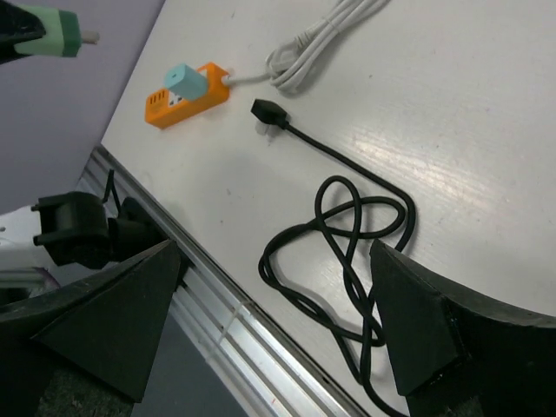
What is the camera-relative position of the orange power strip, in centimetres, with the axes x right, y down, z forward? (-18.0, -15.0, 52.0)
